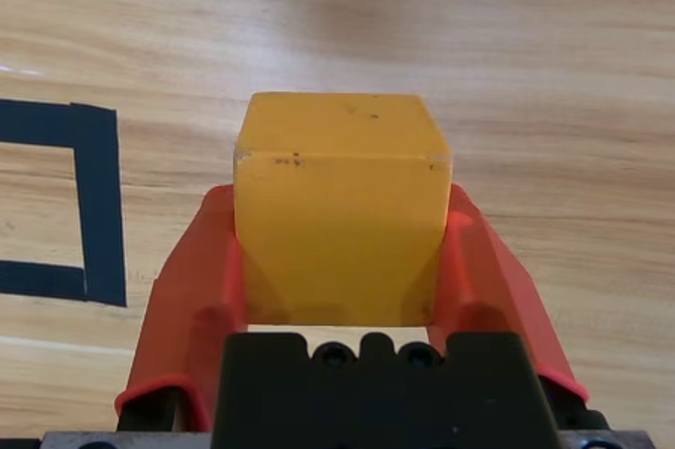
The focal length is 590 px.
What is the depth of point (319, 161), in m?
0.110
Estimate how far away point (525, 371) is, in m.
0.076
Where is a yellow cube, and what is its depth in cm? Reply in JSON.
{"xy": [342, 174], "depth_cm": 11.1}
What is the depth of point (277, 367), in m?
0.077
